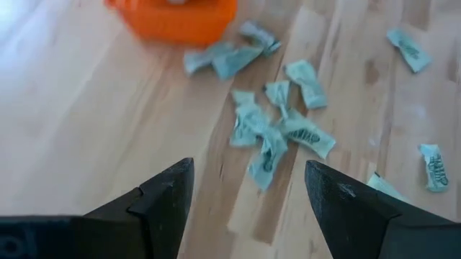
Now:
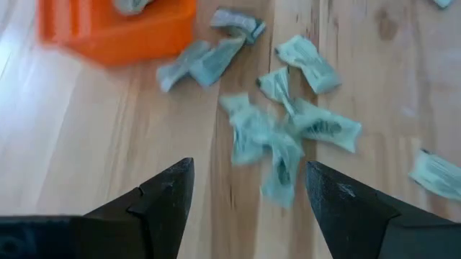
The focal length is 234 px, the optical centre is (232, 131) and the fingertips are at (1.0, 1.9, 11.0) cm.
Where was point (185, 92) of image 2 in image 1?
[204, 78]
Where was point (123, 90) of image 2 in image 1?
[152, 62]
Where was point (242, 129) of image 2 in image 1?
[244, 119]
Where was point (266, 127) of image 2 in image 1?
[263, 122]
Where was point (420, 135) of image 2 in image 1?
[377, 162]
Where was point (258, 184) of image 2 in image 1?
[246, 166]
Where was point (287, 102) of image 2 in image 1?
[284, 108]
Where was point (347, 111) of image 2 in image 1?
[327, 128]
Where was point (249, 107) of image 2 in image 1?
[253, 104]
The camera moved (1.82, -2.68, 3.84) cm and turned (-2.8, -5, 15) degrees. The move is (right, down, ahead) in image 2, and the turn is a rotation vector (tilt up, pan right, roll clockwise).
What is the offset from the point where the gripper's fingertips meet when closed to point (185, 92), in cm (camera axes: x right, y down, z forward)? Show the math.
Same point in image 1: (204, 78)
Lens distortion: small
With the camera's turn undone = (204, 78) rotated by (2.8, 5, -15) degrees = (210, 73)
Parallax in x = 210 - 185 = 25 px
Pixels from centre = 210 - 232 = -22 px
Depth = (focal length · move right - pixels from centre · move ahead) / parallax = (234 · 1.82 - (-22) · 3.84) / 25 = (425.88 - (-84.48)) / 25 = 510.36 / 25 = 20.4 cm
Right of the camera = (x - centre x) · depth / focal length = (185 - 232) · 20.4 / 234 = -4.1 cm
Down from the camera = (y - centre y) · depth / focal length = (92 - 131) · 20.4 / 234 = -3.4 cm
From the fingertips = (right, down, depth) - fingertips = (-4.1, -3.4, 20.4) - (1.0, 1.9, 11.0) = (-5.1, -5.3, 9.4) cm
Between the fingers? no
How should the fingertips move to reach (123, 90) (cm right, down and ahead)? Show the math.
Same point in image 1: (152, 62)
Lens distortion: small
With the camera's turn undone = (152, 62) rotated by (2.8, 5, -15) degrees = (157, 72)
Parallax in x = 157 - 123 = 34 px
Pixels from centre = 157 - 232 = -75 px
Depth = (focal length · move right - pixels from centre · move ahead) / parallax = (234 · 1.82 - (-75) · 3.84) / 34 = (425.88 - (-288)) / 34 = 713.88 / 34 = 21.0 cm
Right of the camera = (x - centre x) · depth / focal length = (123 - 232) · 21.0 / 234 = -9.8 cm
Down from the camera = (y - centre y) · depth / focal length = (90 - 131) · 21.0 / 234 = -3.7 cm
From the fingertips = (right, down, depth) - fingertips = (-9.8, -3.7, 21.0) - (1.0, 1.9, 11.0) = (-10.8, -5.6, 10.0) cm
Between the fingers? no
